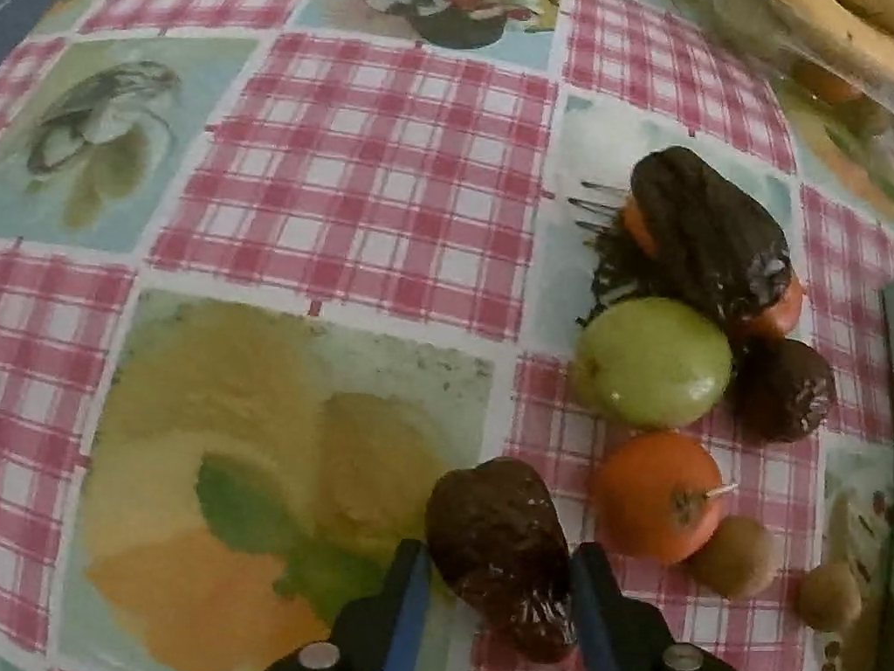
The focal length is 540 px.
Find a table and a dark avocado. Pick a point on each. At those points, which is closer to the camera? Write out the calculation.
Table: at (346, 167), depth ≈ 16.2 cm
Dark avocado: at (498, 569), depth ≈ 11.2 cm
Depths: 11.2 < 16.2
Closer to the camera: dark avocado
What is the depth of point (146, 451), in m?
0.126
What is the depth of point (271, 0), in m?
0.174
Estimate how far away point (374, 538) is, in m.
0.136
